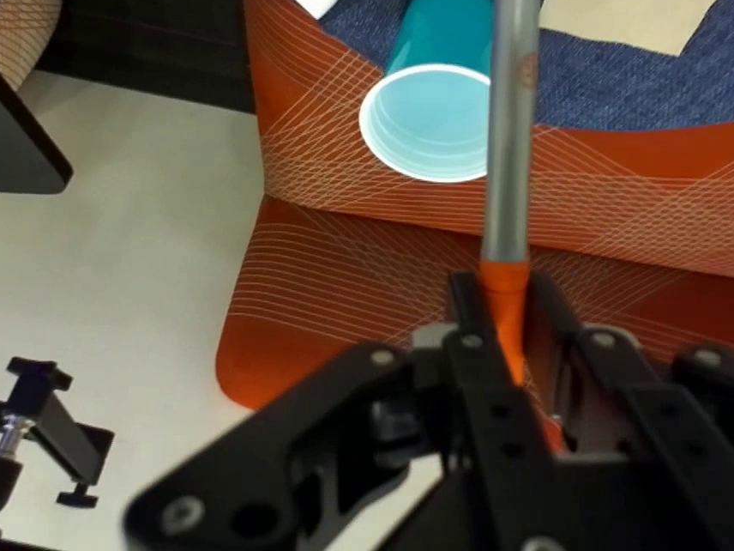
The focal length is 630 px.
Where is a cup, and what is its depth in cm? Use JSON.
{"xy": [442, 28], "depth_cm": 37.7}
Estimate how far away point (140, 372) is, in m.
1.077
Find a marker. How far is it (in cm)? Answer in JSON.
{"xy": [510, 114], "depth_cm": 15.5}
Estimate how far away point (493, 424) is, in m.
0.095
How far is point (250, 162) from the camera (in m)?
1.346
